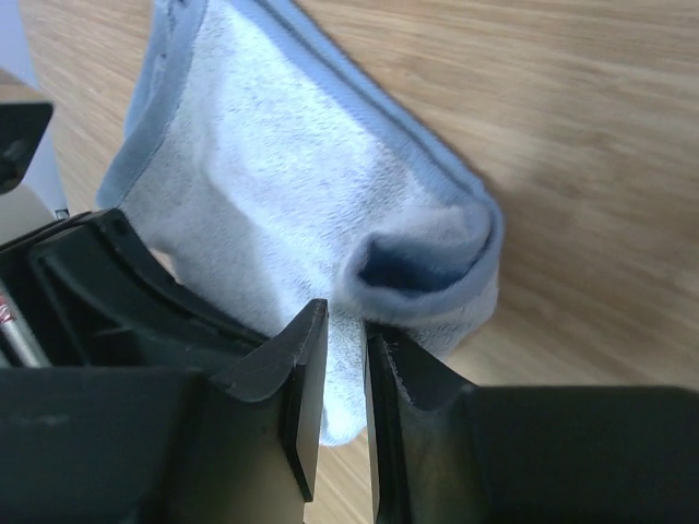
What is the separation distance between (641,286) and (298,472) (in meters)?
0.09

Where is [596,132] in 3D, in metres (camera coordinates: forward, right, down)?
(0.097, 0.056, -0.030)

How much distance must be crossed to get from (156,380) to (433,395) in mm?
50

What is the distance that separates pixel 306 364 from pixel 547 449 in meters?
0.06

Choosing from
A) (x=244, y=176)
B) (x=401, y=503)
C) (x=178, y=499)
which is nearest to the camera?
(x=178, y=499)

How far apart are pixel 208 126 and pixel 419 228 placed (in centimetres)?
12.1

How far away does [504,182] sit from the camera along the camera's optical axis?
0.382ft

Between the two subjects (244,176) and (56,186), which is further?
(56,186)

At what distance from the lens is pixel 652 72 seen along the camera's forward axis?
0.285 feet

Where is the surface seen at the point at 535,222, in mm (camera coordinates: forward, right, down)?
(113, 49, -10)

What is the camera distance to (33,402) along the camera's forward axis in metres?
0.03

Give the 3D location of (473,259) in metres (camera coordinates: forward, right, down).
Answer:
(0.120, 0.034, -0.001)

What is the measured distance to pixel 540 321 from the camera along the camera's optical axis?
0.12 metres

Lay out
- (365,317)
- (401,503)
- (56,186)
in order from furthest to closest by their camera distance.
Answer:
(56,186)
(365,317)
(401,503)

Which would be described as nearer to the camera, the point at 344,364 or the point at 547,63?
the point at 547,63

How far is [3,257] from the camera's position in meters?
0.14

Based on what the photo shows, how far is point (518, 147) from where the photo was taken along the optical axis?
111mm

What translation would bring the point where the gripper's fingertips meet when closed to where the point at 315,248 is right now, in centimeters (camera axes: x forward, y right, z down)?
(1.4, -1.1, -2.3)

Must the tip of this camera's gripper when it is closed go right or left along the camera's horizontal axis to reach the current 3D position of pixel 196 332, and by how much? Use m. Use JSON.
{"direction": "left", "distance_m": 0.060}

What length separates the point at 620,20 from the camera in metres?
0.09

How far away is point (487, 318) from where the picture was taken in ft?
0.43

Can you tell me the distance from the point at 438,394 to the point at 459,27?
0.311 feet

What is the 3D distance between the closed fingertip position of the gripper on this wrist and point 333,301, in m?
0.01

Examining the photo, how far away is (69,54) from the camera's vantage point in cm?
36.2

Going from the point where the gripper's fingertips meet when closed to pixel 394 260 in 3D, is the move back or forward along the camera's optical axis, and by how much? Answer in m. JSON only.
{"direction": "back", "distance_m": 0.020}

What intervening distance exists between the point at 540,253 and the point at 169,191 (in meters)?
0.18
